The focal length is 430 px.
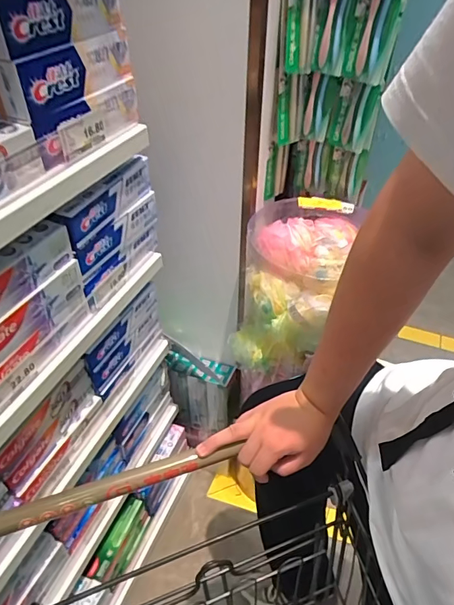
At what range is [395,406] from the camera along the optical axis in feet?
1.69

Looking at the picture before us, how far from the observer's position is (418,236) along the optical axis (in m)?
0.36

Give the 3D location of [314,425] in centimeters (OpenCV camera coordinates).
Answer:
(10.6, 15.2, 49.3)

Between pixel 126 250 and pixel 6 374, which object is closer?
pixel 6 374

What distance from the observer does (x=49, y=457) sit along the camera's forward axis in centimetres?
71.5

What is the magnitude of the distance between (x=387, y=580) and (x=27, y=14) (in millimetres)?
750

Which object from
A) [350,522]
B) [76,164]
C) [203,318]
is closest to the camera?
[350,522]

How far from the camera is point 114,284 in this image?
790 mm

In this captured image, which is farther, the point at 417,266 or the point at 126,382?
the point at 126,382

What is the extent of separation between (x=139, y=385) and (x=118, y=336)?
18.3 cm

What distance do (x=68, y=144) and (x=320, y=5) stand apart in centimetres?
49.6

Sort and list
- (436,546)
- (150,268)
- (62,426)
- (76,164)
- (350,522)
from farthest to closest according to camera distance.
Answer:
(150,268)
(62,426)
(76,164)
(350,522)
(436,546)

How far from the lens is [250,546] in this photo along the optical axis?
1228 mm

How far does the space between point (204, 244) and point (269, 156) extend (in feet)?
1.07

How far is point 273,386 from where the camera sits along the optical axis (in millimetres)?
778

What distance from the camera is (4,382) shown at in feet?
1.91

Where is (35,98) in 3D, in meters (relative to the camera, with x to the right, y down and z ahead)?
(-0.216, -0.221, 0.580)

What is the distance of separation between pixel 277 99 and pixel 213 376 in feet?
2.08

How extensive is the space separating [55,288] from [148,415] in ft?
1.67

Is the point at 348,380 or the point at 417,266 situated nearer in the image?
the point at 417,266

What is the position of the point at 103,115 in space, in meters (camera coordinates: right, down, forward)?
(-0.166, -0.245, 0.688)

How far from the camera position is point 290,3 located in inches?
31.65

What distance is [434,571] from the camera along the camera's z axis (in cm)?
32.4
